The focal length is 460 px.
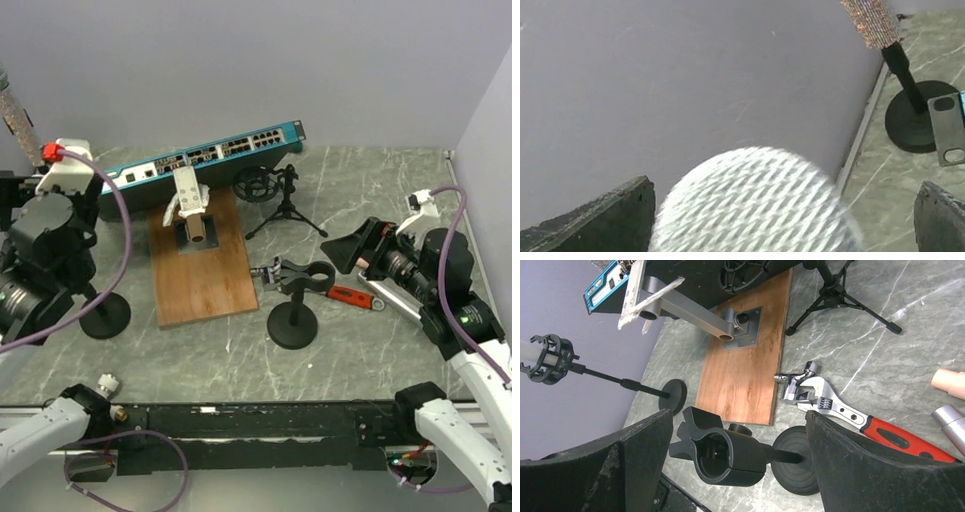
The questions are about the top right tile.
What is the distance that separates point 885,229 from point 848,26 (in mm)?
297

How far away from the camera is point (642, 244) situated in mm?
138

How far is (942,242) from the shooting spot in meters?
0.111

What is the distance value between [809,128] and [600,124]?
294 mm

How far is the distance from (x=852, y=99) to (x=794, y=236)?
61.5cm

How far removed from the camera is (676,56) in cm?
45.0

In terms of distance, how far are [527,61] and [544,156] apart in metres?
0.071

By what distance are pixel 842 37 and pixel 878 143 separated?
0.162 metres

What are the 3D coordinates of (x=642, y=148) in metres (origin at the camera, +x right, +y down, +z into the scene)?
(-0.088, 0.020, 0.430)

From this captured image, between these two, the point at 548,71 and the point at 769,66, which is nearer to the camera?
the point at 548,71

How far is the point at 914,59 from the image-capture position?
0.669m

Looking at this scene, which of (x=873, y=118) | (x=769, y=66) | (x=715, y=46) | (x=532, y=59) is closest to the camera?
(x=532, y=59)

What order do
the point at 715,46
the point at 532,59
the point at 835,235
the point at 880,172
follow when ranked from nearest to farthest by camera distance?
the point at 835,235, the point at 532,59, the point at 715,46, the point at 880,172

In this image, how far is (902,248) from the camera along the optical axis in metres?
0.519

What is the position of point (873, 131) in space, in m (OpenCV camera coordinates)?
(0.187, 0.008, 0.636)

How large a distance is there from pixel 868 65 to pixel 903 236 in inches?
11.51

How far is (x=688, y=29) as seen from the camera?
45.7 centimetres

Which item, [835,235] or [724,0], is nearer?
[835,235]

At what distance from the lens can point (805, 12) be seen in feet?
1.928

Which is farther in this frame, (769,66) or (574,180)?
(769,66)

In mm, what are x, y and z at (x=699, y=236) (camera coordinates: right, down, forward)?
(-8, 22, 93)

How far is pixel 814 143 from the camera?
0.620m

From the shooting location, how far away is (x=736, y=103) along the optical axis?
50.9cm
